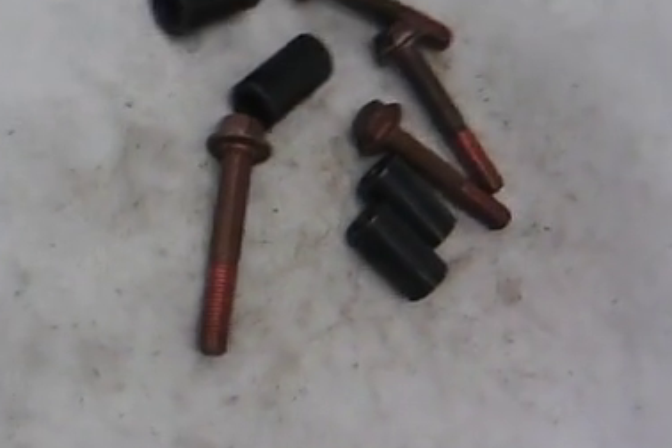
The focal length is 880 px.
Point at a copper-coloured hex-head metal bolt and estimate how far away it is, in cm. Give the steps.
Location: (399, 43)
Edges: (387, 30), (502, 184)
Apparent size = sqrt((502 - 387)^2 + (184 - 30)^2) = 192 px
Physical size ≈ 7.3 cm
Depth = focal length * physical size / apparent size = 880 * 7.3 / 192 = 33.5 cm
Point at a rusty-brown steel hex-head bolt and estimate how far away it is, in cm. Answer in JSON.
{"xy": [379, 132], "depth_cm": 30.7}
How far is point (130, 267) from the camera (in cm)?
26.2
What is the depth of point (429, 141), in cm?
33.9
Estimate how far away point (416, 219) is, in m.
0.306
